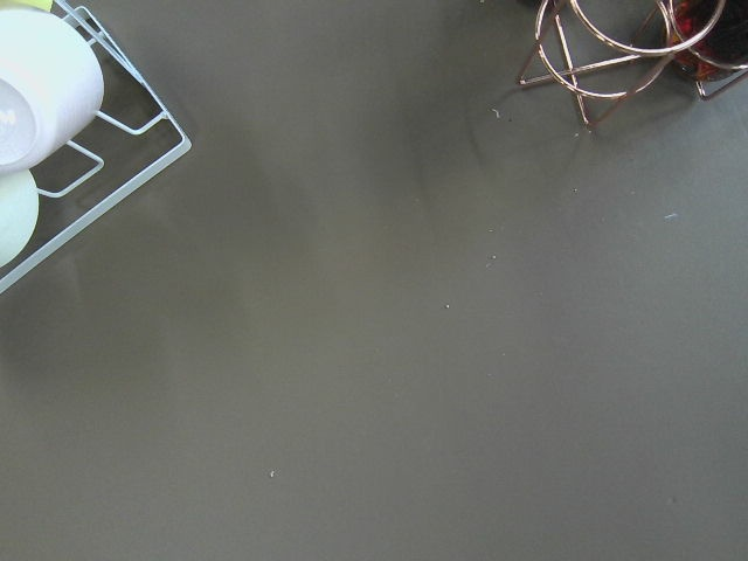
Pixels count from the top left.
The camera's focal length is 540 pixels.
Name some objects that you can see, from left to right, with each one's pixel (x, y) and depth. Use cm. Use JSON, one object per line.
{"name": "white cup", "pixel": [19, 196], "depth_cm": 30.3}
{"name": "white cup", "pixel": [52, 84], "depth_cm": 26.4}
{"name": "white dish rack", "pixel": [81, 18], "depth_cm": 40.2}
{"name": "dark red glass jar", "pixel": [726, 47], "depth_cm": 34.1}

